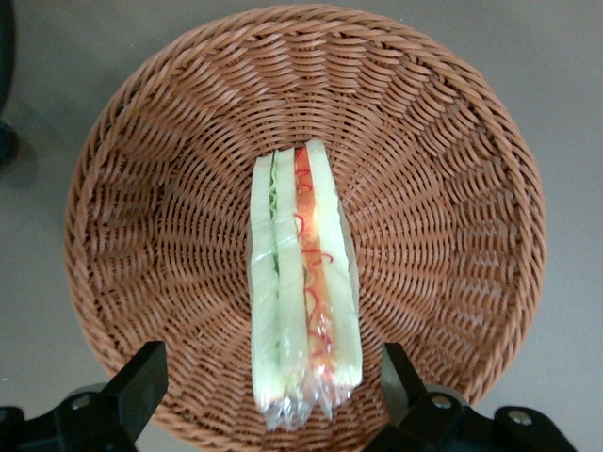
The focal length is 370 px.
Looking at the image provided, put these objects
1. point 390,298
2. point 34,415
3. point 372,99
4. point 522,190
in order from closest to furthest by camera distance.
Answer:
point 522,190
point 372,99
point 390,298
point 34,415

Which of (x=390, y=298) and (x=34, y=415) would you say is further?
(x=34, y=415)

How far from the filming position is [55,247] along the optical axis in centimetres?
27.6

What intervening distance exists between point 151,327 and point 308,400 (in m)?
0.15

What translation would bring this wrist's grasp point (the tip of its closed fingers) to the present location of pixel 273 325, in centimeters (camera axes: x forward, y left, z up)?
(0.3, 0.2, 0.9)

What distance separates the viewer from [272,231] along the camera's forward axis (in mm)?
199

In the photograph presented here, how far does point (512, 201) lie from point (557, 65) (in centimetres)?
12.0

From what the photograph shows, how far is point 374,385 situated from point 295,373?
140 mm

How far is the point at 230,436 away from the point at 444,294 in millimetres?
181

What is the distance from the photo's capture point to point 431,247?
261 millimetres

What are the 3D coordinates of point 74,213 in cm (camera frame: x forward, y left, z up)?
(21.8, 13.8, 1.1)

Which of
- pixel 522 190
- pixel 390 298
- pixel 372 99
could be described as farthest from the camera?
pixel 390 298

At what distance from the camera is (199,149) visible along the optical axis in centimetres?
25.3

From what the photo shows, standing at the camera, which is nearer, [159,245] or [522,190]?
[522,190]

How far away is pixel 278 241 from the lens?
0.628ft

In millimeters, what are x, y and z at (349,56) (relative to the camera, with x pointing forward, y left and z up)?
(217, -27, 104)

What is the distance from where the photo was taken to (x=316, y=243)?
18.6 centimetres

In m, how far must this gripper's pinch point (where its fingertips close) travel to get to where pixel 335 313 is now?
0.03

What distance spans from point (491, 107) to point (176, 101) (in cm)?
18.7

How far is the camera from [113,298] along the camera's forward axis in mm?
241

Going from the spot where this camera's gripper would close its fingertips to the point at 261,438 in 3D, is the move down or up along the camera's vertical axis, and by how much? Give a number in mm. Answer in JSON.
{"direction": "down", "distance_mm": 91}

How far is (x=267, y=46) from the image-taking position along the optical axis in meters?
0.21

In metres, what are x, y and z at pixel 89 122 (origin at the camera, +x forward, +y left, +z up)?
(0.261, 0.154, 0.078)

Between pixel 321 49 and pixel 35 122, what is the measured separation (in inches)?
8.30

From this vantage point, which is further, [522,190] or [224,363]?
[224,363]

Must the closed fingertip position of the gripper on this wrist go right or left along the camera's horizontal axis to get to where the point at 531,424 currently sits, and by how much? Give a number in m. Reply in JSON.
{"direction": "right", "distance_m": 0.070}

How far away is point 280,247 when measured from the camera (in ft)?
0.62
